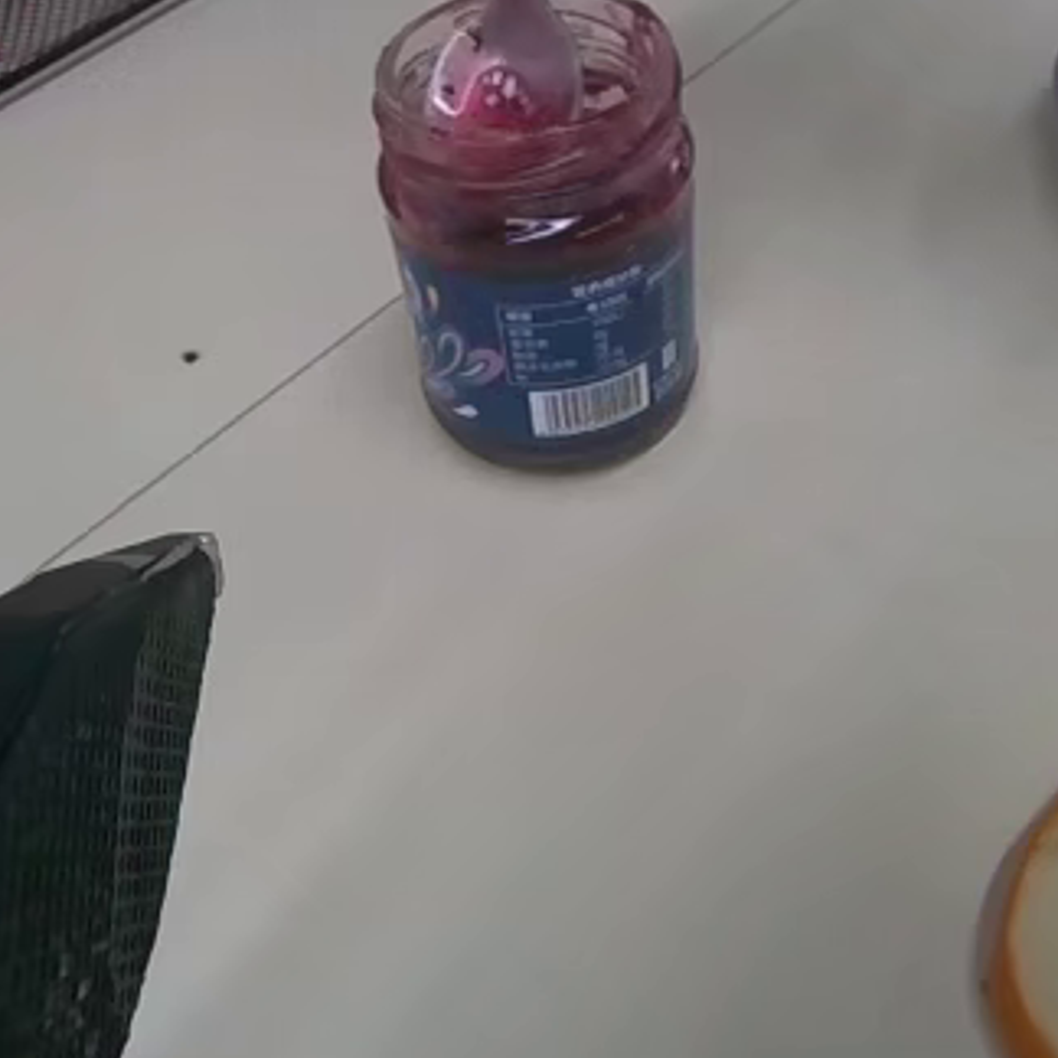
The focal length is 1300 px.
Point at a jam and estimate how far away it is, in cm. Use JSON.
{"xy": [540, 233], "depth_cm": 21.7}
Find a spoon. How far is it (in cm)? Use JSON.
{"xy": [511, 63], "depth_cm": 21.9}
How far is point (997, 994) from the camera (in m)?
0.183
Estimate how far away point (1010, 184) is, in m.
0.314
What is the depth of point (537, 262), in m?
0.220
